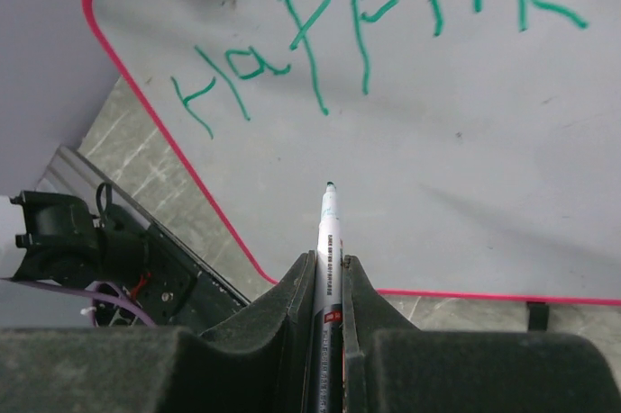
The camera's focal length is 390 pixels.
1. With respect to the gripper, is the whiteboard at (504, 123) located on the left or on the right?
Right.
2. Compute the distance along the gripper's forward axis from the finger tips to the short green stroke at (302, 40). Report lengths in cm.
Around 12.6 centimetres.
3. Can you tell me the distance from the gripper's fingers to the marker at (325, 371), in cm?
Around 5.7 centimetres.
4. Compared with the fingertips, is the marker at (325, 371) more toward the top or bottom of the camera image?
Bottom.
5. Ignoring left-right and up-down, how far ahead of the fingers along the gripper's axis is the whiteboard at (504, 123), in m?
Around 0.094 metres.
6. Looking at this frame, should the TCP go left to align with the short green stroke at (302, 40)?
Yes.
